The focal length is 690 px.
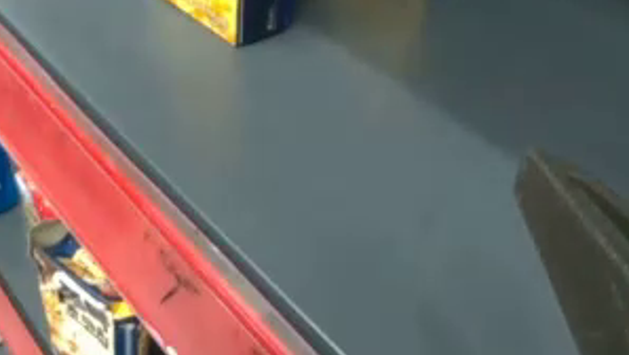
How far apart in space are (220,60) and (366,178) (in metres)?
0.104

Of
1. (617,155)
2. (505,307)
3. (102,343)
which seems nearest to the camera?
(505,307)

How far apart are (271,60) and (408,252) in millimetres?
133

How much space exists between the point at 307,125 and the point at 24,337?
0.486 meters

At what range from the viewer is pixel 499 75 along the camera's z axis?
1.177 feet

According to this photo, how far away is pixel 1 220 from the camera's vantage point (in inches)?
29.86

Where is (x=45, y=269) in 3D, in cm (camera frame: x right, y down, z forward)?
(-22.8, 7.8, 55.5)

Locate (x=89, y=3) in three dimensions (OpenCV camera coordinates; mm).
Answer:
(-125, -97, 368)

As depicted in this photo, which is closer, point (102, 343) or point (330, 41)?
point (330, 41)

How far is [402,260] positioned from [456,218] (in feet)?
0.109

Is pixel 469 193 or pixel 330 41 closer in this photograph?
pixel 469 193

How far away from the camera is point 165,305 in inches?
10.19

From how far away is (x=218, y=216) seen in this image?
0.267 meters

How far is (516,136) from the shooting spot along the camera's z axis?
32.4cm

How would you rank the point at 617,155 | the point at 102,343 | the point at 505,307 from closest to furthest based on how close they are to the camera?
the point at 505,307 → the point at 617,155 → the point at 102,343

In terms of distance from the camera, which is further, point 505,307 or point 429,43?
point 429,43

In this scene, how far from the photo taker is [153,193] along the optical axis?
10.43 inches

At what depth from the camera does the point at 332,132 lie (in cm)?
31.3

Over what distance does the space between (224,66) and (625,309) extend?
0.879 ft

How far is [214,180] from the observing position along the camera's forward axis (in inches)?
11.08

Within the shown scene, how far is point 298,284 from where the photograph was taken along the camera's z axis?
9.78 inches

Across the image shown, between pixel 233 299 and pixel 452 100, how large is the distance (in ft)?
0.518

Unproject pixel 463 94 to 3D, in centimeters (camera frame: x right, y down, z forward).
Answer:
(6.9, -4.0, 34.4)
